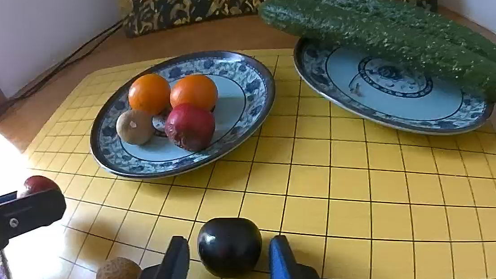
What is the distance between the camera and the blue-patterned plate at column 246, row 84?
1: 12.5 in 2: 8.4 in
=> 2
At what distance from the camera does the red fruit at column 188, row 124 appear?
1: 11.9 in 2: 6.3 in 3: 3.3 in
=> 2
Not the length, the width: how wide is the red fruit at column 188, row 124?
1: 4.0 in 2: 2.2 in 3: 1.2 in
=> 3
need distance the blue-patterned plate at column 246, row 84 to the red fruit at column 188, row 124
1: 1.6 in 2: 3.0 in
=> 2
